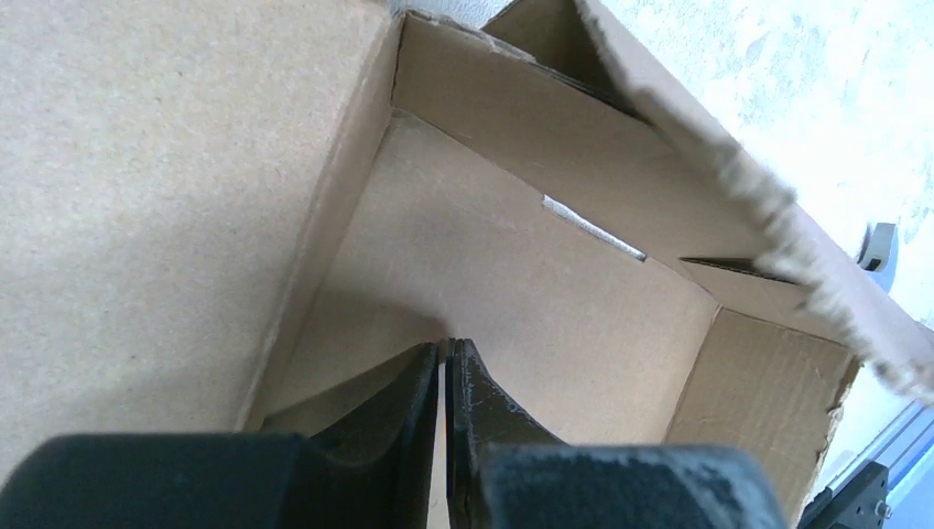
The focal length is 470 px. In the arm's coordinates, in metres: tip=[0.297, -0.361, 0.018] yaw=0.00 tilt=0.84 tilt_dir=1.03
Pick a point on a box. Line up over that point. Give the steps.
Box: pixel (183, 302)
Where the gripper would land: (443, 343)
Gap right in the image ≈ -0.069 m
Gap up in the image ≈ 0.023 m
Image right, in the arm's axes = (cos(yaw), sin(yaw)) = (cos(0.00), sin(0.00)) = (1.000, 0.000)
Image up, in the arm's axes = (-sin(yaw), cos(yaw)) = (0.000, 1.000)
Move = gap right × image right + gap up × image up = -0.069 × (1.000, 0.000) + 0.023 × (0.000, 1.000) = (-0.069, 0.023) m
Target = tip + move = (0.297, -0.361) + (-0.069, 0.023) = (0.228, -0.338) m
Length of the move = √((-0.069)² + 0.023²) = 0.073 m
Already lined up (within 0.02 m)? 0.073 ≥ 0.02, so no
